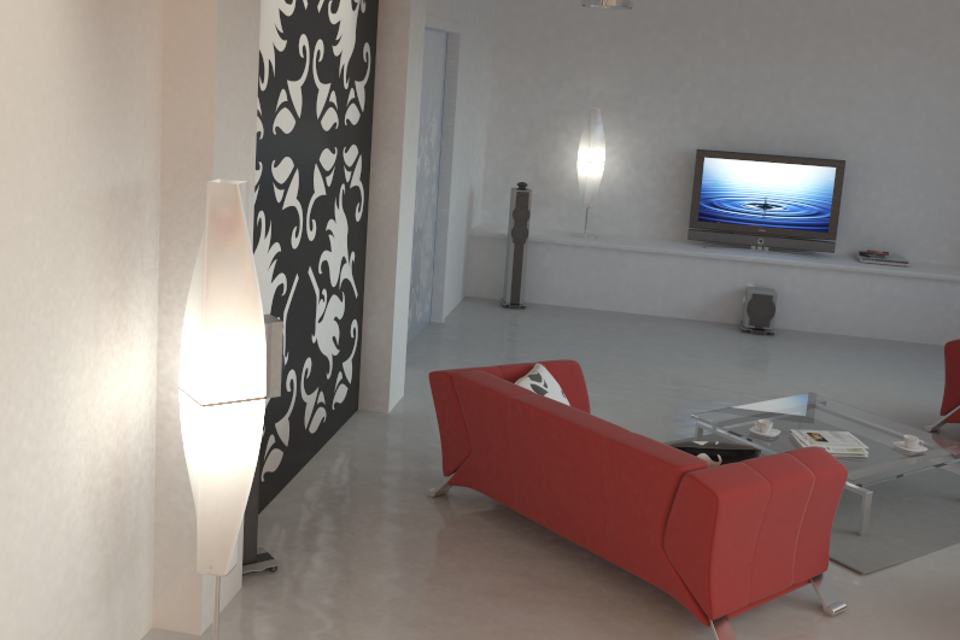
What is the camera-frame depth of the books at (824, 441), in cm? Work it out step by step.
Opposite edges: (794, 441), (866, 445)
Actual size across the view: about 39.2 cm
Apparent size = sqrt((866 - 794)^2 + (445 - 441)^2) = 72 px
Focal length: about 1070 px
Distance = focal length * actual size / apparent size = 1070 * 39.2 / 72 = 582.6 cm
